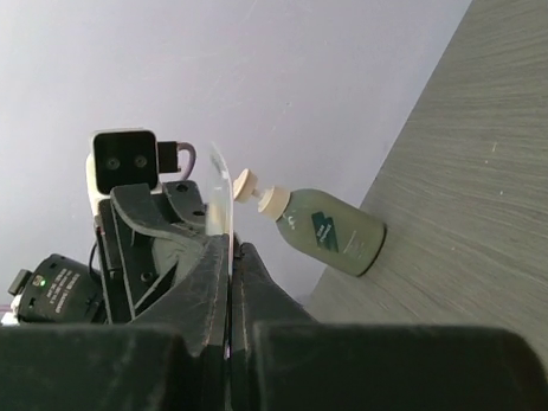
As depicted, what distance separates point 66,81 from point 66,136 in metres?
0.088

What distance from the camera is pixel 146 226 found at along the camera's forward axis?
229 mm

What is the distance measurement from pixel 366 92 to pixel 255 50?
20.0 cm

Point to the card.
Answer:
(223,197)

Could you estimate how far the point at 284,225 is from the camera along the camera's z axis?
60.4 centimetres

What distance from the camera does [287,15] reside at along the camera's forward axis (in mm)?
744

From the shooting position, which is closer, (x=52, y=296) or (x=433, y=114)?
(x=52, y=296)

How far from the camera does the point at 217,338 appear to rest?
75mm

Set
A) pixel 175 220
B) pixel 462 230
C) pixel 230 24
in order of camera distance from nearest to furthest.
pixel 175 220 → pixel 462 230 → pixel 230 24

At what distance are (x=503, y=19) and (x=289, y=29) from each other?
1.008ft

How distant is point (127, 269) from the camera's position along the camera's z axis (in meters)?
0.243

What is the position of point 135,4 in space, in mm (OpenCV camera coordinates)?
(-216, -314, 701)

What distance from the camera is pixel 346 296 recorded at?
0.655 m

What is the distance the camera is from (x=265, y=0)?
0.734 metres

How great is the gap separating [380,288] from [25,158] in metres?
0.577

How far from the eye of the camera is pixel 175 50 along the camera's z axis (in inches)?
28.57

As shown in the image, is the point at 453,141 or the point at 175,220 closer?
the point at 175,220

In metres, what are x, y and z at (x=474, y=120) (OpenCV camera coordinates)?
(0.239, -0.102, 0.569)
